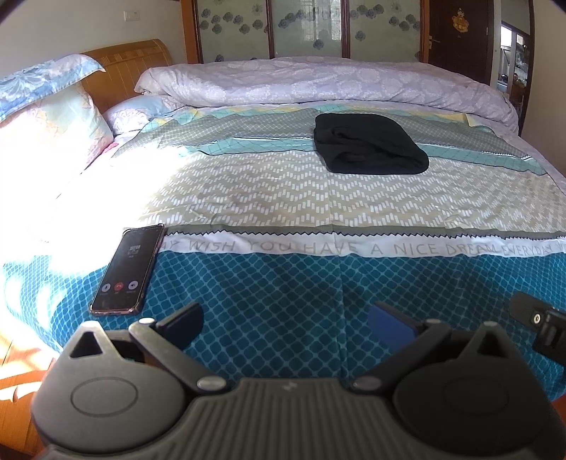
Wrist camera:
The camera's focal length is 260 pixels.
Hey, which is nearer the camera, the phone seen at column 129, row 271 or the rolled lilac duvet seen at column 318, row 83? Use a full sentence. Between the rolled lilac duvet seen at column 318, row 83 and the phone seen at column 129, row 271, the nearer to the camera turns out to be the phone.
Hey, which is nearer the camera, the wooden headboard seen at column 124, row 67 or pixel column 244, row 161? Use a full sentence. Between pixel column 244, row 161 and the wooden headboard seen at column 124, row 67, the nearer to the camera turns out to be pixel column 244, row 161.
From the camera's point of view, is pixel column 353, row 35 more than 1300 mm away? Yes.
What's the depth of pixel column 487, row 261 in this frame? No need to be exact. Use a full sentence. The z-distance from the camera to pixel column 487, row 261 is 28 cm.
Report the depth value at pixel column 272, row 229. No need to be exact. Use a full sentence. The range from the camera to pixel column 272, row 229 is 35 cm.
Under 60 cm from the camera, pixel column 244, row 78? No.
